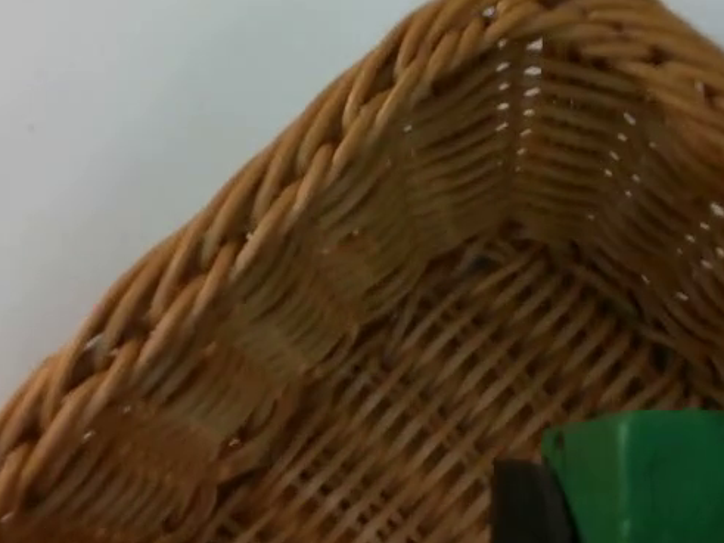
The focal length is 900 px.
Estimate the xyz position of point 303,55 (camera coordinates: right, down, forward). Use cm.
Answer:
(-1.5, -5.7, 23.8)

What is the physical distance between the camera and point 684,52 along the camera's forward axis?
16.2 cm

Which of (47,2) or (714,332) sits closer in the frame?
(714,332)

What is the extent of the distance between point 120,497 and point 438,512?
6.9cm

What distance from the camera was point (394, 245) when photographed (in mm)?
196

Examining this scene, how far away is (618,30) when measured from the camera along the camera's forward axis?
6.45 inches

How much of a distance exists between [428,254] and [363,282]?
0.02 metres

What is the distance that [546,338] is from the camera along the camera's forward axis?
208mm

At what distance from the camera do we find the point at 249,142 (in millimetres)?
235

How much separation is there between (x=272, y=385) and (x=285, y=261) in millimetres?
39

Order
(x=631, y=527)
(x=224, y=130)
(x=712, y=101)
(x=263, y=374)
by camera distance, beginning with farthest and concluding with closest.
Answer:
(x=224, y=130), (x=263, y=374), (x=712, y=101), (x=631, y=527)

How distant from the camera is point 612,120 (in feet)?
0.58

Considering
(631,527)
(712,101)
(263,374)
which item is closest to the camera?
(631,527)

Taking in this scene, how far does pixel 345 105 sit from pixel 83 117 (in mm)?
101

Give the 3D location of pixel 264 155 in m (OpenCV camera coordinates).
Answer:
(-0.018, -0.021, 0.165)

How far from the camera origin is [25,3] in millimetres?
245

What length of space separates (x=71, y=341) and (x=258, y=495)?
0.07 m

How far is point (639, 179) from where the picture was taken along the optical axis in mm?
184

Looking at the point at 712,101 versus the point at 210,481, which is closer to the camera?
the point at 712,101

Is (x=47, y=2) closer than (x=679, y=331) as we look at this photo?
No

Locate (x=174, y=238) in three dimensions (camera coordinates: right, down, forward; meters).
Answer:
(-0.034, -0.006, 0.164)

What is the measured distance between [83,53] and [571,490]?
0.19 metres

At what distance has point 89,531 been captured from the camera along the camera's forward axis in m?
0.18
